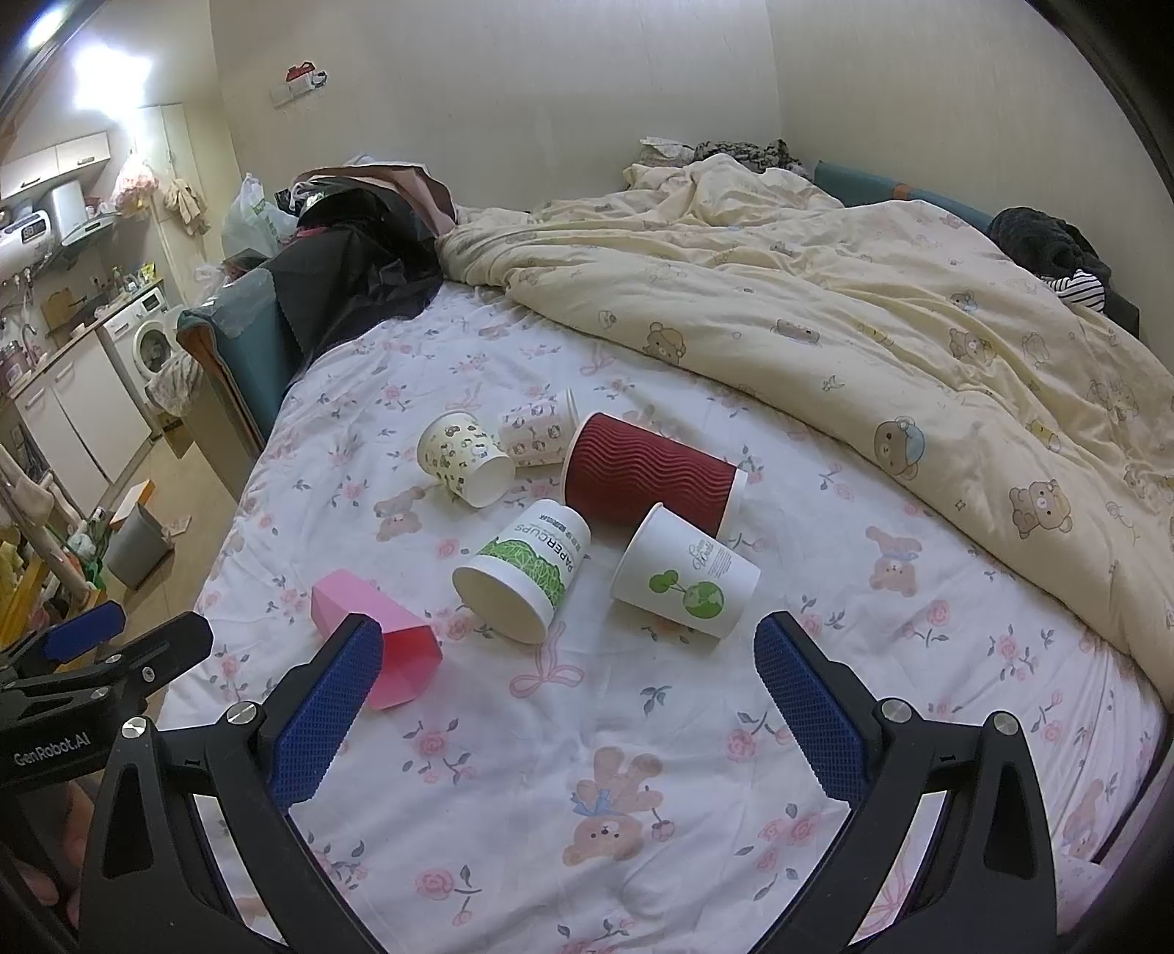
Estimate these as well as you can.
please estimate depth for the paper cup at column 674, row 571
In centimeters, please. 26.1 centimeters from the camera.
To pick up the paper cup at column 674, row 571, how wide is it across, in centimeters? 5.7 centimeters or so.
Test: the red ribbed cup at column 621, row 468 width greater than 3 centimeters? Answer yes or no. yes
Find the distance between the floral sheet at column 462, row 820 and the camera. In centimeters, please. Maybe 20.3 centimeters.
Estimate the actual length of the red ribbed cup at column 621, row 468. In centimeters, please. My estimate is 12.2 centimeters.
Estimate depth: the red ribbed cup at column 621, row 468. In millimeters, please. The red ribbed cup at column 621, row 468 sits about 324 millimeters away.
